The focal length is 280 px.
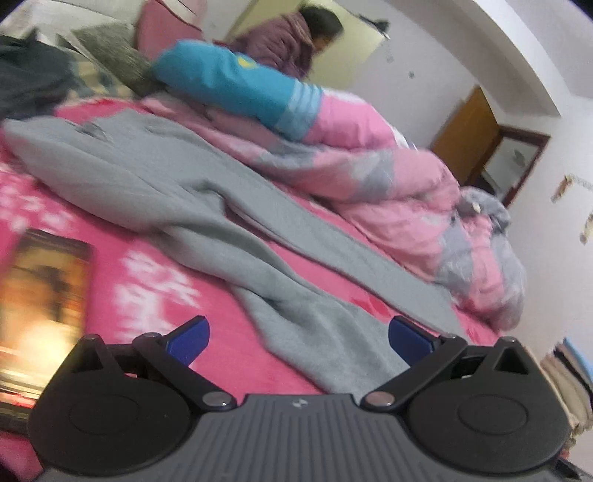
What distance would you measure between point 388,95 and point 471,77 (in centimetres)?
107.5

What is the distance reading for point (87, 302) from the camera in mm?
156

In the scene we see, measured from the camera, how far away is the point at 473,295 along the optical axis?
0.749 metres

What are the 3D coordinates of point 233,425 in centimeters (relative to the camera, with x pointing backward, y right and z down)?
(-5.4, -1.5, 4.0)

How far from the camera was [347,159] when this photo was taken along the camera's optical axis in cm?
67.9

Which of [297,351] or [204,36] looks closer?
[297,351]

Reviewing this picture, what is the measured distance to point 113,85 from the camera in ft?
1.613

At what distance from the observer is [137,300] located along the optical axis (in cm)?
18.6

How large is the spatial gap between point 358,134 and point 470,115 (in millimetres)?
2241

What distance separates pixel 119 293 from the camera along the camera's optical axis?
178 mm

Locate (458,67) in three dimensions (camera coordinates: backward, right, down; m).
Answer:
(-2.072, 1.705, -1.981)

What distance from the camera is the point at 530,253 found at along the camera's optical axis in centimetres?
157.0

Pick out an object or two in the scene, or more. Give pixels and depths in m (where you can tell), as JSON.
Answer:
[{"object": "pink flowered bedsheet", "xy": [156, 293], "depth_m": 0.206}, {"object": "phone", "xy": [45, 304]}]

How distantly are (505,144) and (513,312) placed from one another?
8.853 feet

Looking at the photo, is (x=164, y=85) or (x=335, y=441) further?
(x=164, y=85)

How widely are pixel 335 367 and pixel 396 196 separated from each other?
0.668 m

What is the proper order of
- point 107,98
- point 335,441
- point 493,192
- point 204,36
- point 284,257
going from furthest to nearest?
point 493,192 → point 204,36 → point 107,98 → point 284,257 → point 335,441

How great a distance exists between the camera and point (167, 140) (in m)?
0.458
